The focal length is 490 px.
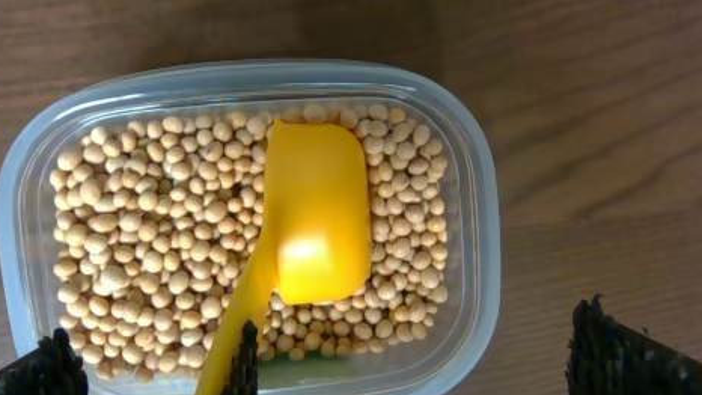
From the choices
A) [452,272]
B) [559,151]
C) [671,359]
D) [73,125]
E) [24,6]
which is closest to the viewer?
[671,359]

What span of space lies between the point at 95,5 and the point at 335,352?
7.00 inches

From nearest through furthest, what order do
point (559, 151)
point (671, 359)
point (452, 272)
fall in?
point (671, 359) → point (452, 272) → point (559, 151)

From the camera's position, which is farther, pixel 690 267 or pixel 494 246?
pixel 690 267

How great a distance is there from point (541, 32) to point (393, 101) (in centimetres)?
11.3

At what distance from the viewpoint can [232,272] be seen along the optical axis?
0.171 meters

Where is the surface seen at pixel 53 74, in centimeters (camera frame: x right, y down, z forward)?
(-13.1, -5.4, 20.5)

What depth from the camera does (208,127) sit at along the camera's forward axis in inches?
6.43

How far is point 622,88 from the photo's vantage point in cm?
24.2

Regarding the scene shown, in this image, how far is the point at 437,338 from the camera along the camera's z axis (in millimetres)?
172

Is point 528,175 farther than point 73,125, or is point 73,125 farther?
point 528,175

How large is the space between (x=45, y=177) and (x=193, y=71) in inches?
2.34

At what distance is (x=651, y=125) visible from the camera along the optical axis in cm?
24.6

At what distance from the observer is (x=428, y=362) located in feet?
0.553

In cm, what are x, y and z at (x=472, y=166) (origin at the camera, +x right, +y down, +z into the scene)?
(3.9, -1.0, 16.4)

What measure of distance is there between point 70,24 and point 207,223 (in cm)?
11.8

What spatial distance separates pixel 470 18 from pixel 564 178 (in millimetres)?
88

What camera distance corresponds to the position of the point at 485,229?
16.5 centimetres

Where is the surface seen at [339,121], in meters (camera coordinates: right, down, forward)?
(-0.004, -0.026, 0.165)

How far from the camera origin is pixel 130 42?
208 mm

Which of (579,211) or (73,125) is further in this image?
(579,211)

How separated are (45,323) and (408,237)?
0.125 m

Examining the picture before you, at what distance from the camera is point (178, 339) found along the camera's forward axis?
0.169 meters
